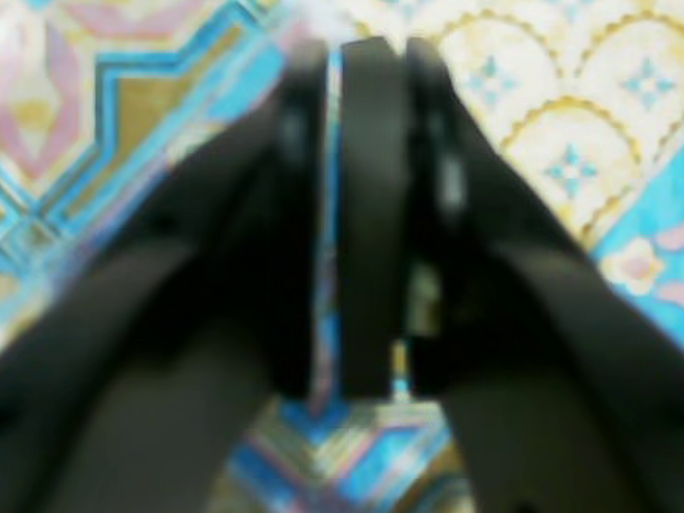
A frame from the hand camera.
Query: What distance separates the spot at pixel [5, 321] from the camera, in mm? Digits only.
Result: 191
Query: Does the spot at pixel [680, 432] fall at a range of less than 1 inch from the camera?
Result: no
